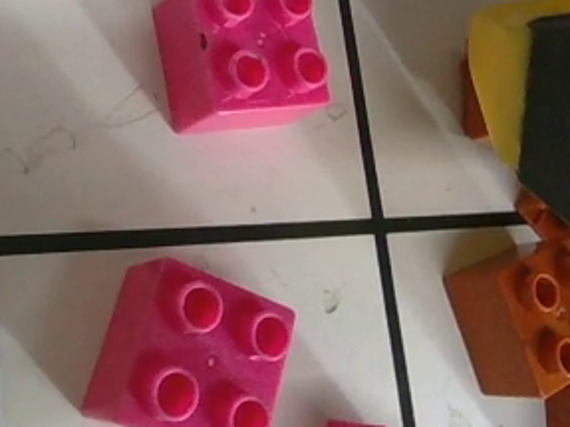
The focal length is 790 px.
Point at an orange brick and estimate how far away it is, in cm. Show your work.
Pixel: (539, 330)
Edge pixels: (512, 252), (561, 388)
Size in pixels = √((561 - 512)² + (388 - 252)²) = 145 px
Real size ≈ 3.4 cm
Distance from the camera = focal length × real size / size in pixels = 790 × 3.4 / 145 = 18.5 cm
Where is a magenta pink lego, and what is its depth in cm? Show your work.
Pixel: (243, 62)
Edge pixels: (163, 63), (315, 36)
Size in pixels = √((315 - 163)² + (63 - 36)²) = 154 px
Real size ≈ 3.6 cm
Distance from the camera = focal length × real size / size in pixels = 790 × 3.6 / 154 = 18.5 cm
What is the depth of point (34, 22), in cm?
17.2
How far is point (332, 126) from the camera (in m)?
0.202
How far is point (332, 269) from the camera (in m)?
0.190
